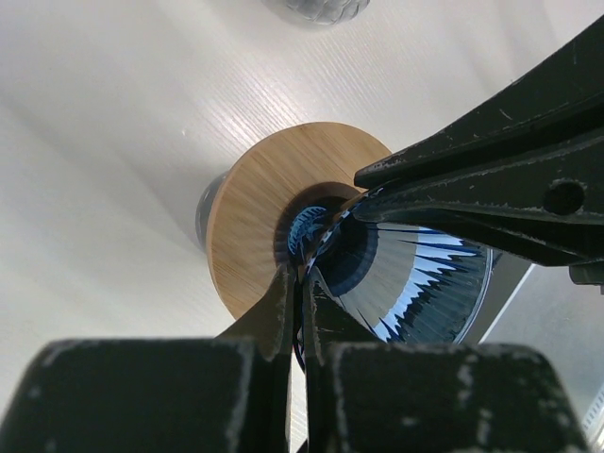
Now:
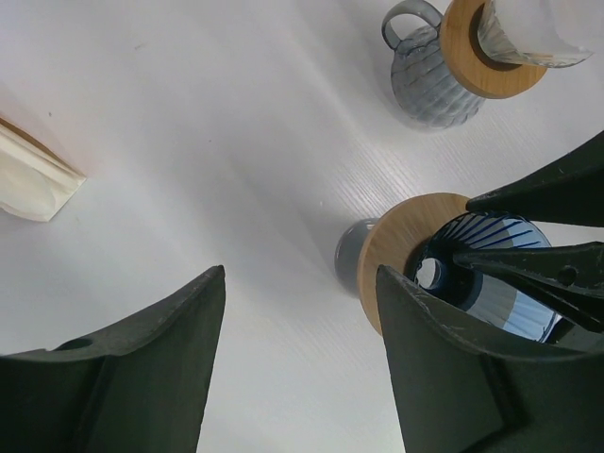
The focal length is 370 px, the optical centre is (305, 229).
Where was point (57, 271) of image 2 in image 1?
out of view
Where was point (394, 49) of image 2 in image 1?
out of view
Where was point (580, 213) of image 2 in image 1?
moved
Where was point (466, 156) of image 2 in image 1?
[359, 62]
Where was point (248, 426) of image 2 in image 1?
hidden
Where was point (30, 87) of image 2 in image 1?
out of view
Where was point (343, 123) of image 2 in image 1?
[199, 14]
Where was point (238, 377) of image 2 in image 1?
hidden
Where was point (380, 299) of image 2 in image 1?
on the gripper
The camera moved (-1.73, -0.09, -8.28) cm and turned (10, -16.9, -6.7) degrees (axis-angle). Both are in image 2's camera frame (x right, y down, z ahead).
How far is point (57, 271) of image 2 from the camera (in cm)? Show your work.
In image 1: out of view, so can't triangulate
Estimated depth: about 35.1 cm
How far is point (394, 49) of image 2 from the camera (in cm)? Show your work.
In image 1: out of view, so can't triangulate
Estimated depth: about 37.9 cm
